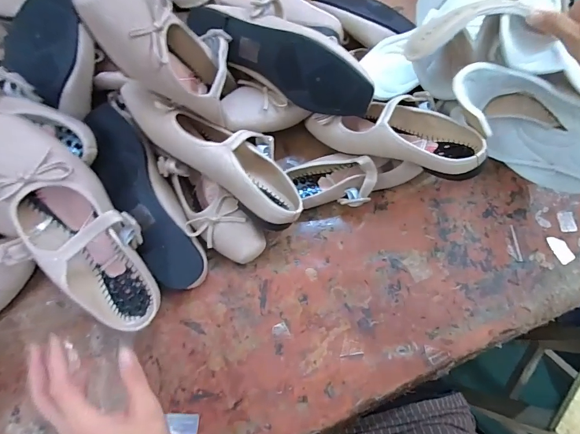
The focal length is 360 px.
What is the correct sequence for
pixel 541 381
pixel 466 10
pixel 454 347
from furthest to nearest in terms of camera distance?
pixel 541 381 > pixel 454 347 > pixel 466 10

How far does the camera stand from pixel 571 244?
1.487ft

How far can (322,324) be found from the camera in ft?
1.449

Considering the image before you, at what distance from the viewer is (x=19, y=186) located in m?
0.364

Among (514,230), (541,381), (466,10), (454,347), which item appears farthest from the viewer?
(541,381)

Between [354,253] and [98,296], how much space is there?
297 mm

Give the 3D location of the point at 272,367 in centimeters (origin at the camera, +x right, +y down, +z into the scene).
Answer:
(-1.9, 17.5, 42.8)

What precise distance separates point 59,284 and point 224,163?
19.9 centimetres

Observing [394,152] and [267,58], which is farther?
[267,58]

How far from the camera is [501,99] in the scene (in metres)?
0.454

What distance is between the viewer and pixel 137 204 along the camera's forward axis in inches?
17.28

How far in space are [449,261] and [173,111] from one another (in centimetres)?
38.1

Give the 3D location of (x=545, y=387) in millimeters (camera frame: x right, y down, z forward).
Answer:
(715, 477, 958)

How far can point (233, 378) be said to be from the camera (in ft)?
1.400

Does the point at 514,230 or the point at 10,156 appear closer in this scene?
the point at 10,156

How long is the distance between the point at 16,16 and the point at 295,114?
0.341m

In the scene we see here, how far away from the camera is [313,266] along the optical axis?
1.514 feet

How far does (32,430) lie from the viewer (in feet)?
1.400

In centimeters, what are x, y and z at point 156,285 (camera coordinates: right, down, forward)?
(-14.8, 7.8, 42.4)

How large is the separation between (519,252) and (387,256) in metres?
0.177

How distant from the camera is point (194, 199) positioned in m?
0.485

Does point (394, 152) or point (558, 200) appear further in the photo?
point (558, 200)

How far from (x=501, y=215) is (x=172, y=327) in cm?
44.9
